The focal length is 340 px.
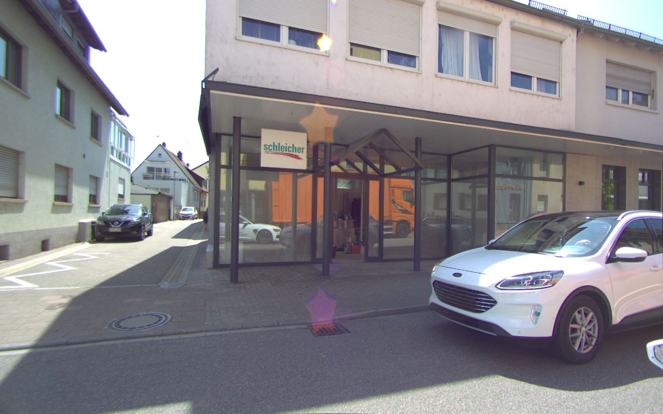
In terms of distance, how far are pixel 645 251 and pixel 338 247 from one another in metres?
9.54

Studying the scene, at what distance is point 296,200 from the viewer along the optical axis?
30.0 ft

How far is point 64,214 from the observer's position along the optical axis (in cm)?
1257

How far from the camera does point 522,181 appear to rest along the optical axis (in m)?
9.63

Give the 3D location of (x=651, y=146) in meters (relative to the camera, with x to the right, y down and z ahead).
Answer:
(9.01, -1.72, 9.65)

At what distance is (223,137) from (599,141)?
33.1 ft

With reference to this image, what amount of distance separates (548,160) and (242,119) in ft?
30.2

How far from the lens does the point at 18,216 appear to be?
9470 millimetres

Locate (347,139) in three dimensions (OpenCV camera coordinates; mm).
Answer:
(365, -1843, 9352)

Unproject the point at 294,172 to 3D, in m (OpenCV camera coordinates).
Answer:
(-1.06, -0.96, 9.14)

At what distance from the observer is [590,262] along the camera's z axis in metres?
3.84

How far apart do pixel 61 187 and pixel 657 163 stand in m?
21.5

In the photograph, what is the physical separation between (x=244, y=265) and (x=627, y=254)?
23.9ft

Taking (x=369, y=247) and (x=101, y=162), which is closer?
(x=369, y=247)

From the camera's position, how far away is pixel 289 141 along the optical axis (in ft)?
24.4

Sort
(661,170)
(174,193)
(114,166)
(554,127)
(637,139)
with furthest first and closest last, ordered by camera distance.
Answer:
(174,193), (114,166), (661,170), (637,139), (554,127)

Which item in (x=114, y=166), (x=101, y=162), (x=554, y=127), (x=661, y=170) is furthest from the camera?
(x=114, y=166)

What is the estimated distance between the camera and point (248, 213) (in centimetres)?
871

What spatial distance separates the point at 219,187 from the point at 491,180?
713 centimetres

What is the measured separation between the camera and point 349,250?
11.9 metres

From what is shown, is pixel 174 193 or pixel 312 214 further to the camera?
pixel 174 193

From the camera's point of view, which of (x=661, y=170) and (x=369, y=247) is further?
(x=661, y=170)

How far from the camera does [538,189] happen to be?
1047 centimetres
